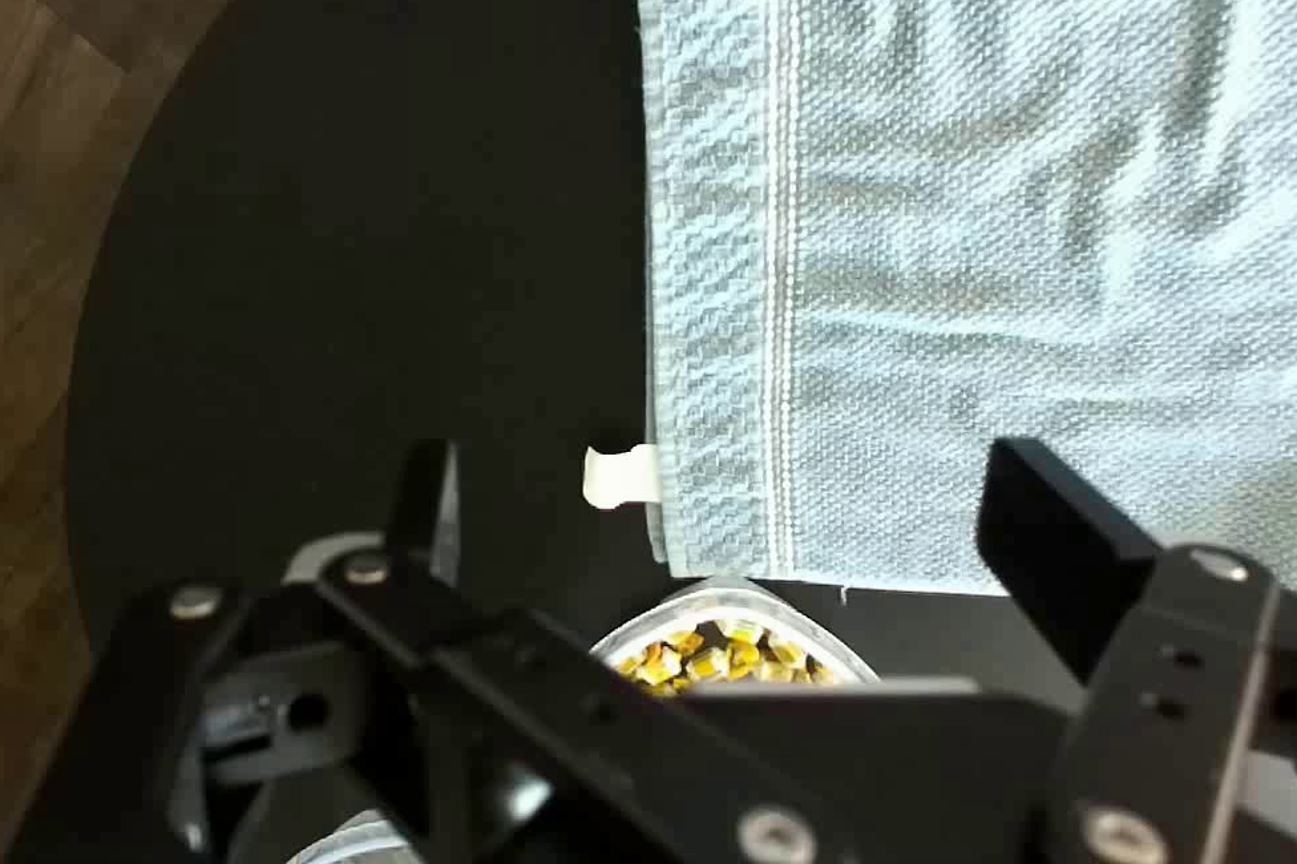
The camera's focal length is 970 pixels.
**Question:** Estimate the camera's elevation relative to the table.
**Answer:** 45.4 cm.

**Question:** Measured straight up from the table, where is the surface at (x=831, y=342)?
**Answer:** 0.0 cm.

